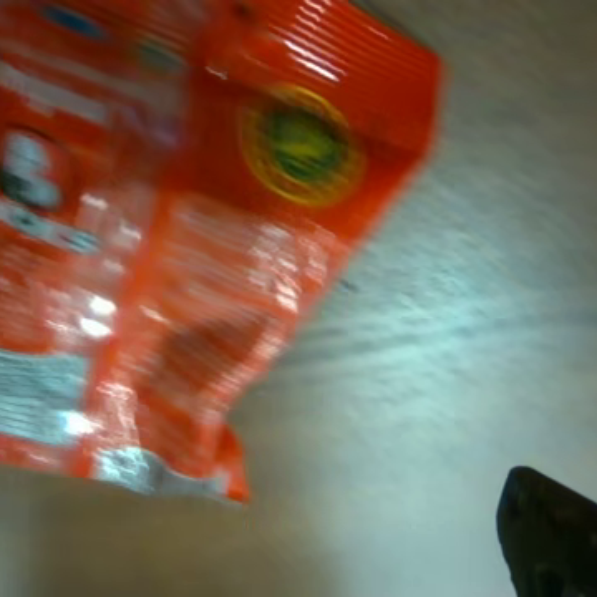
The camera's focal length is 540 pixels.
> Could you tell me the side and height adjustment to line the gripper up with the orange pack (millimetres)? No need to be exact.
left by 7; up by 55
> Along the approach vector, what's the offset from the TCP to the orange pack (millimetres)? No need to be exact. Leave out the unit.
46
